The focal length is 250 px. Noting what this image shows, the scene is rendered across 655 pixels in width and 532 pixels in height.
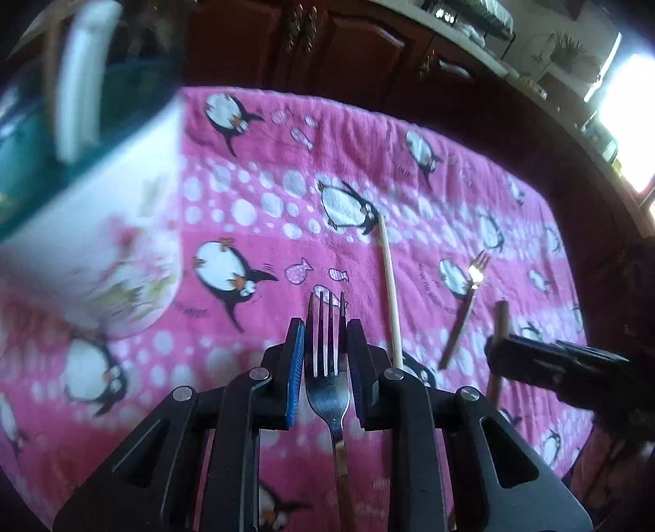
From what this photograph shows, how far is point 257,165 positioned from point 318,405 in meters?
0.18

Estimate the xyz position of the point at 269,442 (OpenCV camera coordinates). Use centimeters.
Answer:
(-2.8, 9.0, 10.6)

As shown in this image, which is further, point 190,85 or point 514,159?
point 514,159

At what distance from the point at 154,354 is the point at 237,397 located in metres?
0.08

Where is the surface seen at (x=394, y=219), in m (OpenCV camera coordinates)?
(0.063, -0.043, 0.216)

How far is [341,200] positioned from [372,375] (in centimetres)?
15.7

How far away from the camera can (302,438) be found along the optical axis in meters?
0.11

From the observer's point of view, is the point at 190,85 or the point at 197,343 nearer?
the point at 197,343

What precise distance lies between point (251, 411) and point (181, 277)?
10.6 cm

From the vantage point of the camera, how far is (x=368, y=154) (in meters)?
0.21

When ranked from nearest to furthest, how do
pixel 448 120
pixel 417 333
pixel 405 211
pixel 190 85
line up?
1. pixel 417 333
2. pixel 405 211
3. pixel 190 85
4. pixel 448 120

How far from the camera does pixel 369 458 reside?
0.367 ft

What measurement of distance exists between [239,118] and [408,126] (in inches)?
6.64

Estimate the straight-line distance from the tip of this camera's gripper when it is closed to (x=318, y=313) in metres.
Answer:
0.02

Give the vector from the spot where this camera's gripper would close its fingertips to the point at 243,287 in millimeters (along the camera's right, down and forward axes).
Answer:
(-48, -23, 16)

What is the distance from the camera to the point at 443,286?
196 millimetres

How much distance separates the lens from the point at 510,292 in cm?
22.2

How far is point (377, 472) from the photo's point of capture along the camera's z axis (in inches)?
4.23

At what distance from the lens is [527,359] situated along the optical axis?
0.262ft

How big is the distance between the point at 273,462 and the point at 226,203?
0.562ft

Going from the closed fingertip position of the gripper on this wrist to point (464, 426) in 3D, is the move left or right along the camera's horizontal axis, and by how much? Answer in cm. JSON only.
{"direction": "right", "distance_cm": 4.0}

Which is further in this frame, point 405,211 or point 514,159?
point 514,159

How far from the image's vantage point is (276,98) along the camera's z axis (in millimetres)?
184

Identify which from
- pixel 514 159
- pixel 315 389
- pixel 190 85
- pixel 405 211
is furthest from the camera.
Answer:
pixel 514 159

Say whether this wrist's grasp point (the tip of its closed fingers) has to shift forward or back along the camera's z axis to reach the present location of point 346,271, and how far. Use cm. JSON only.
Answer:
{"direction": "forward", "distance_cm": 4.4}

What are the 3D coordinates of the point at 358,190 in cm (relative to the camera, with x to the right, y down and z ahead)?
(3.1, -6.9, 21.7)

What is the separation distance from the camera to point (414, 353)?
156 millimetres
